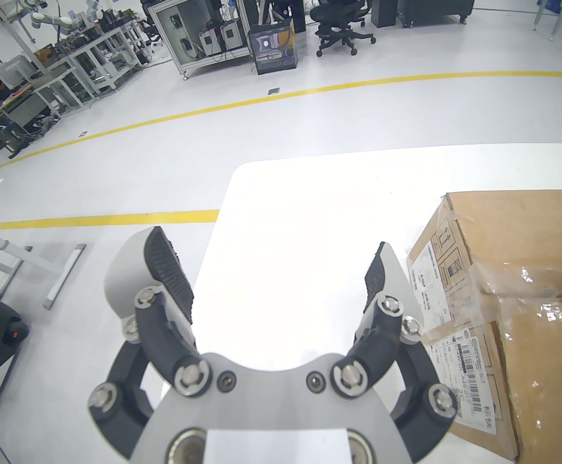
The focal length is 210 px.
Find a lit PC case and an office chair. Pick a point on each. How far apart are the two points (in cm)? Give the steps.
Lit PC case: pixel (272, 49), depth ≈ 226.8 cm
Office chair: pixel (345, 21), depth ≈ 223.4 cm
Difference in the image plane ≈ 90.5 cm
Depth difference = 226.8 - 223.4 = 3.4 cm
Straight-line distance = sqrt(difference in the image plane^2 + depth difference^2) = sqrt(90.5^2 + 3.4^2) = 90.6 cm
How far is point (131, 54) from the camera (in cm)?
366.6
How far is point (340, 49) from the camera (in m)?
2.411
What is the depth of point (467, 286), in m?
0.187
